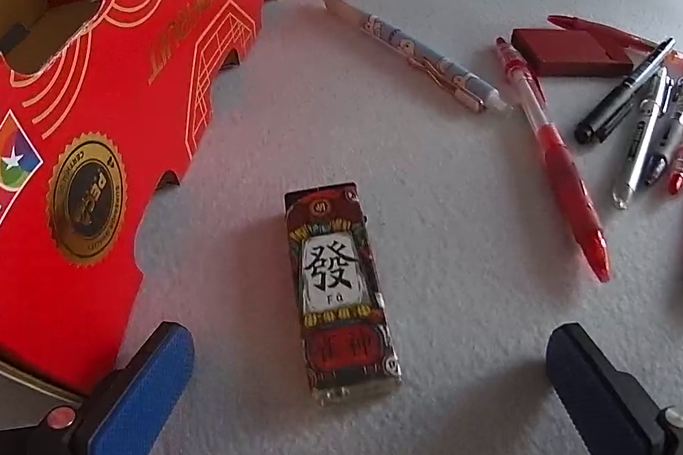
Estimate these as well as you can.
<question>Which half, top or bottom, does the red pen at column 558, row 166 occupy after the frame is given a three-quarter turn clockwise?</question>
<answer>top</answer>
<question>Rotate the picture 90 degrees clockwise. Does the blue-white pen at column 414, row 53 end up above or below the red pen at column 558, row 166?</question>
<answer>above</answer>
